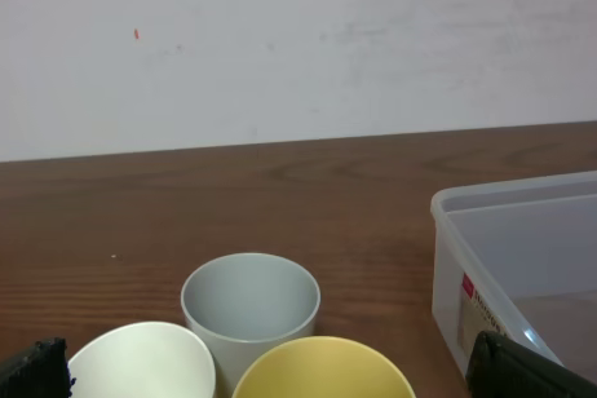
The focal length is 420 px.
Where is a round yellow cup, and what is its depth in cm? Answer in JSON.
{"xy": [322, 389], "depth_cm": 20.7}
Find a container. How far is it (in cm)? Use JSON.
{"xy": [555, 243], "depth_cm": 29.6}
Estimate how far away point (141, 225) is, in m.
0.460
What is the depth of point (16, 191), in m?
0.558
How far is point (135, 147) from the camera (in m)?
0.619
